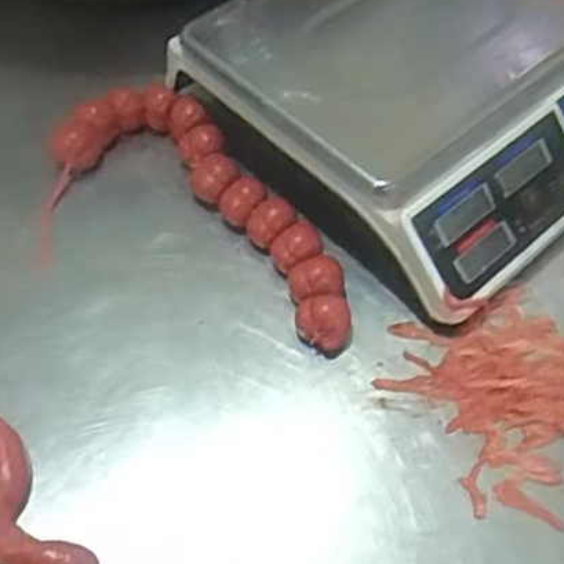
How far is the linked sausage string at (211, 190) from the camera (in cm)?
63.3
